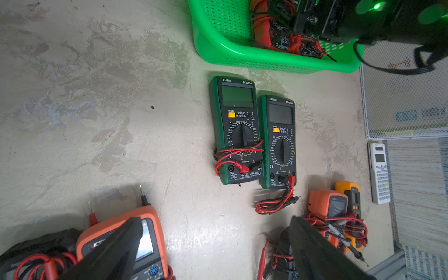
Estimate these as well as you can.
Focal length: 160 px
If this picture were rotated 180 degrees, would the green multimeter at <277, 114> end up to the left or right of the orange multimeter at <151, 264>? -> left
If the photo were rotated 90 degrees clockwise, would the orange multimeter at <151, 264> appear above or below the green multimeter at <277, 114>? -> above
